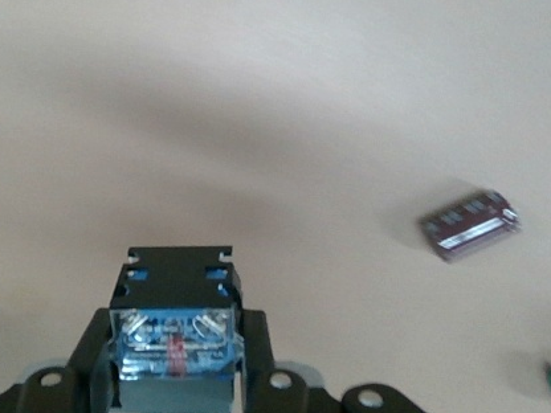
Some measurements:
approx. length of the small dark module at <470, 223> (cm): 6
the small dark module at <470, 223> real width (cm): 4
